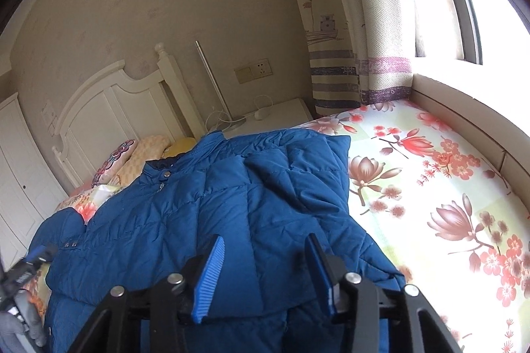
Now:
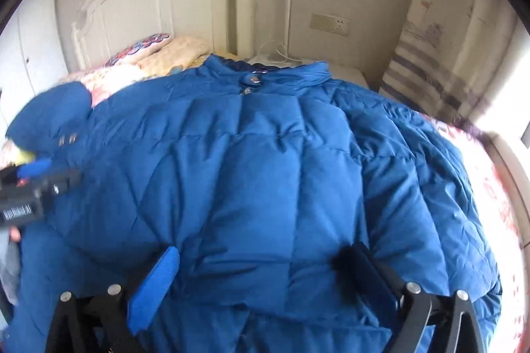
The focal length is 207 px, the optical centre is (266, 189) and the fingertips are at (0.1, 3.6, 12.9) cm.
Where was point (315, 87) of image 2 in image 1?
[202, 161]
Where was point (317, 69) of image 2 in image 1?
[206, 142]
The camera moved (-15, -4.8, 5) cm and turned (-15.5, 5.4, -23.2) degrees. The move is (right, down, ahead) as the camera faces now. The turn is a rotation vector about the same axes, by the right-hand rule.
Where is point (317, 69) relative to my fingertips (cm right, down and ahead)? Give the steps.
Same point in image 1: (206, 142)
Lens distortion: too large to triangulate
Depth ~ 25.0 cm
Right of the camera ~ 7.3 cm
Down from the camera ~ -17.0 cm
Offset = (right, down, depth) - fingertips = (7.3, -17.0, 25.0) - (0.1, 3.6, 12.9) = (7.2, -20.6, 12.1) cm
Would the fingertips close on that exact spot? no
